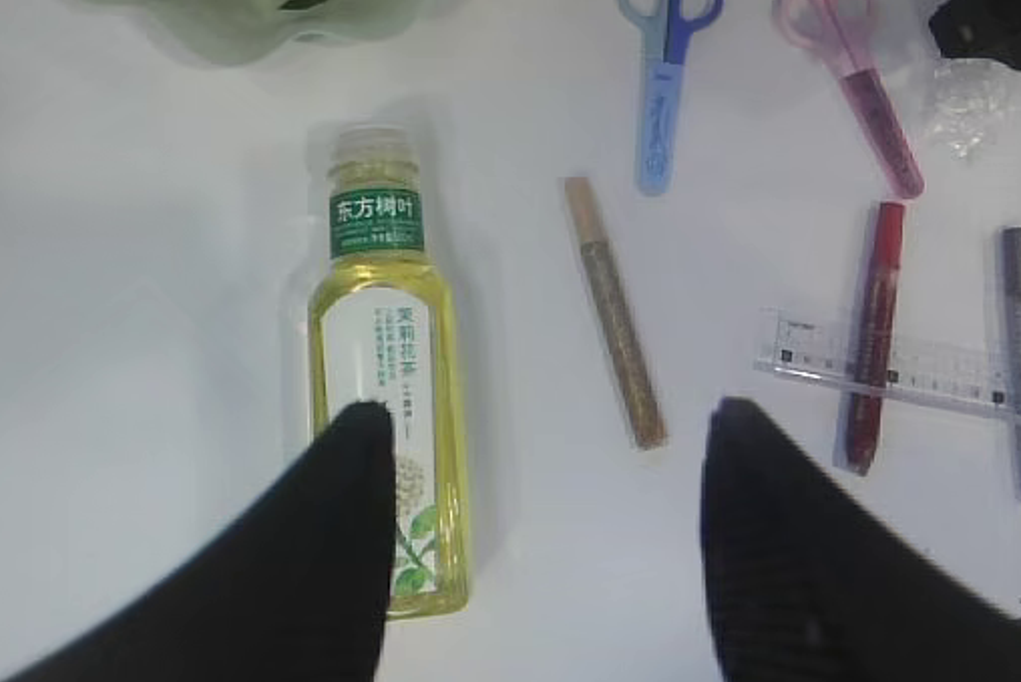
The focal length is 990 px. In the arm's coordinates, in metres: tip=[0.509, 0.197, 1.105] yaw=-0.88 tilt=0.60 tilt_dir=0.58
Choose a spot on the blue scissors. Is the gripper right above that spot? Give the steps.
Blue scissors: at (668, 31)
Going straight down, the gripper lands at: (486, 449)
Offset right in the image ~ 0.087 m
Offset up in the image ~ 0.204 m
Image right, in the arm's axes = (cos(yaw), sin(yaw)) = (cos(-0.88), sin(-0.88)) = (0.637, -0.771)
Image up, in the arm's axes = (-sin(yaw), cos(yaw)) = (0.771, 0.637)
Move = offset right * image right + offset up * image up = 0.087 * (0.637, -0.771) + 0.204 * (0.771, 0.637) = (0.213, 0.063) m
New position = tip + move = (0.509, 0.197) + (0.213, 0.063) = (0.722, 0.260) m
Length of the move = sqrt(0.213**2 + 0.063**2) = 0.222 m
Lined up (within 0.02 m)? 0.222 >= 0.02, so no
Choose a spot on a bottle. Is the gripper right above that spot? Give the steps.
Bottle: at (382, 330)
Going straight down, the gripper lands at: (486, 449)
Offset right in the image ~ -0.043 m
Offset up in the image ~ 0.046 m
Image right, in the arm's axes = (cos(yaw), sin(yaw)) = (cos(-0.88), sin(-0.88)) = (0.637, -0.771)
Image up, in the arm's axes = (-sin(yaw), cos(yaw)) = (0.771, 0.637)
Move = offset right * image right + offset up * image up = -0.043 * (0.637, -0.771) + 0.046 * (0.771, 0.637) = (0.008, 0.062) m
New position = tip + move = (0.509, 0.197) + (0.008, 0.062) = (0.517, 0.259) m
Length of the move = sqrt(0.008**2 + 0.062**2) = 0.063 m
Lined up (within 0.02 m)? 0.063 >= 0.02, so no
